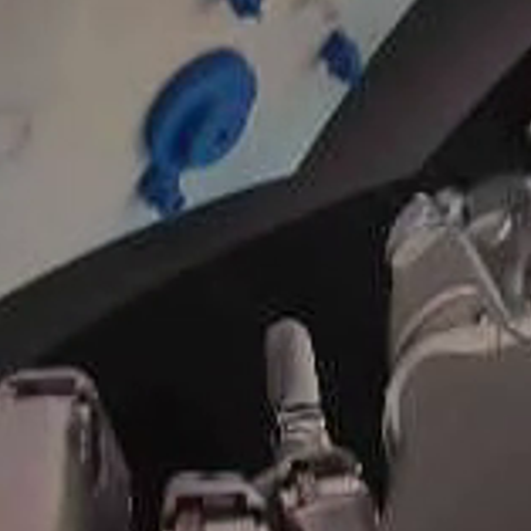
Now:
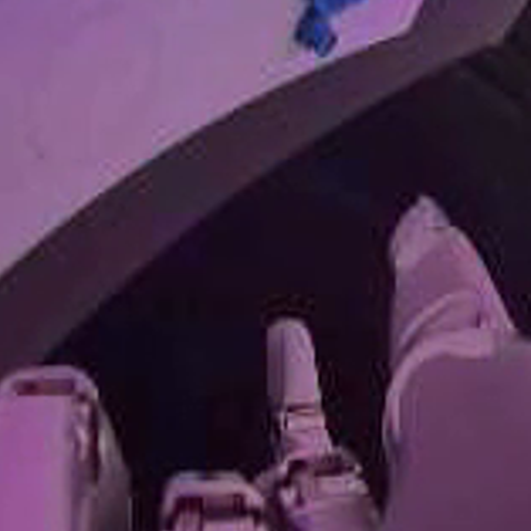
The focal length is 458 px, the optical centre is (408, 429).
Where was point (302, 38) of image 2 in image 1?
[145, 195]
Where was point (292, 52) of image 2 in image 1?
[133, 208]
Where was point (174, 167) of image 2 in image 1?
[0, 314]
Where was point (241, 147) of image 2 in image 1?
[83, 290]
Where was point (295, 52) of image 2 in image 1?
[137, 208]
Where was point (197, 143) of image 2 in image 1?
[25, 293]
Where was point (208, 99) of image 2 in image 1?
[29, 258]
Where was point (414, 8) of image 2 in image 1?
[300, 148]
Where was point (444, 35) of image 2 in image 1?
[341, 169]
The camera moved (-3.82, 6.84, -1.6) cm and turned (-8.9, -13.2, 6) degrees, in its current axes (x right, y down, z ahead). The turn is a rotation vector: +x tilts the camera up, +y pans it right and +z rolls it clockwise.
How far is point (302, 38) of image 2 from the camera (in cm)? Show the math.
In image 1: (145, 195)
Lens distortion: too large to triangulate
Depth by eye ≈ 23.7 cm
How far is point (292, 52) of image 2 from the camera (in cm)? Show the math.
In image 1: (133, 208)
Lens distortion: too large to triangulate
Depth by eye ≈ 25.1 cm
